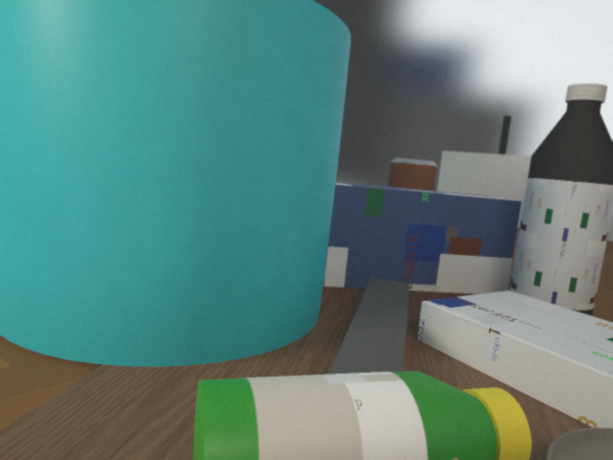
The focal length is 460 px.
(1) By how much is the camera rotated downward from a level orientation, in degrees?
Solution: 8°.
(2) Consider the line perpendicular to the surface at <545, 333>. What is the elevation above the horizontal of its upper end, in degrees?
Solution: 90°.
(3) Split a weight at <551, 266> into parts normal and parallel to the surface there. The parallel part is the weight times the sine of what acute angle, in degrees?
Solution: 90°.
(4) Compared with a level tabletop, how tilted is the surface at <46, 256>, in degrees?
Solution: 89°.
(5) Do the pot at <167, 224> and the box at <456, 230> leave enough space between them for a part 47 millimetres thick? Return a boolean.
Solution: False
